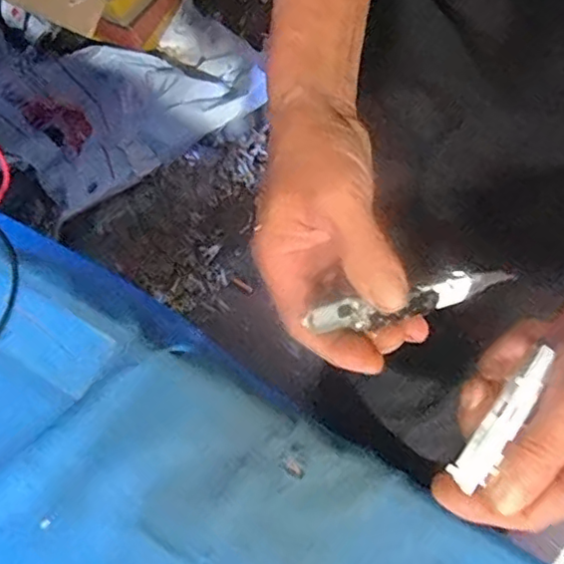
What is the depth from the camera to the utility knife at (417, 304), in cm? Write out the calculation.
Edge pixels: (306, 327), (512, 277)
Physical size parallel to the image plane ≈ 11.6 cm
Size in pixels = √((512 - 306)² + (327 - 277)²) = 212 px
Focal length ≈ 600 px
Depth = focal length · physical size / size in pixels = 600 · 11.6 / 212 = 32.8 cm
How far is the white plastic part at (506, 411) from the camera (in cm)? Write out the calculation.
Edge pixels: (554, 352), (459, 487)
Physical size parallel to the image plane ≈ 8.1 cm
Size in pixels = √((554 - 459)² + (487 - 352)²) = 165 px
Depth = focal length · physical size / size in pixels = 600 · 8.1 / 165 = 29.5 cm
